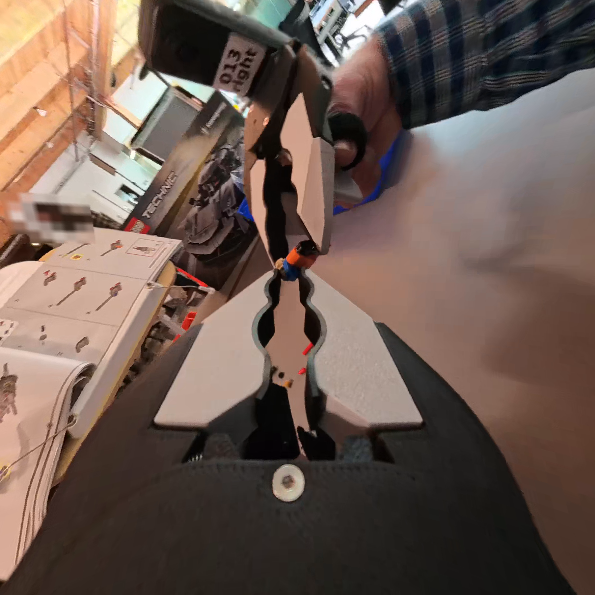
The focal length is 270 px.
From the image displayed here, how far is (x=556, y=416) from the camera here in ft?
0.535

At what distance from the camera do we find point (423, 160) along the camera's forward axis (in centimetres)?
37.4

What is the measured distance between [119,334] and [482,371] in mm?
401

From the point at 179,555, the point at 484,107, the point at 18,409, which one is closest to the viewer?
the point at 179,555

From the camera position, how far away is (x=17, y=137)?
4.552 metres

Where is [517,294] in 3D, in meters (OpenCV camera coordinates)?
(0.170, -0.002, 0.211)

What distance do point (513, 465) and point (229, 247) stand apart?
648 mm

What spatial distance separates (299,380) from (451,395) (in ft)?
0.889

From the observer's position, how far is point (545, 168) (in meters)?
0.246

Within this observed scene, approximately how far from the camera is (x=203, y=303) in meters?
0.741

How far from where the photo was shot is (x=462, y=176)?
310 mm

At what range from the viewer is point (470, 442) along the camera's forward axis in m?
0.060

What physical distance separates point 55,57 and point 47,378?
6622 mm

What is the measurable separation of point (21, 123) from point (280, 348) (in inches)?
274.18

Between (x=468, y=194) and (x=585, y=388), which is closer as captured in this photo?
(x=585, y=388)

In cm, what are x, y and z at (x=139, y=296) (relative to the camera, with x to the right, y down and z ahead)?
(-23.3, -0.2, 38.1)

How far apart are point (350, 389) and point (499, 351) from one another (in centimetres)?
18.6

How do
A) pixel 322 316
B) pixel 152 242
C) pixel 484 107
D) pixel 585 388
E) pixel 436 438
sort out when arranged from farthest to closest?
pixel 152 242
pixel 484 107
pixel 585 388
pixel 322 316
pixel 436 438

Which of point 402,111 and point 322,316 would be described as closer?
point 322,316

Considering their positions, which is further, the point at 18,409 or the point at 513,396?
the point at 18,409

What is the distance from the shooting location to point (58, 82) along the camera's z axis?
4514mm

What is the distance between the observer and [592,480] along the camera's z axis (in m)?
0.142

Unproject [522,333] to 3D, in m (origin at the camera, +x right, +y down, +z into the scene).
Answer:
(0.161, 0.026, 0.196)
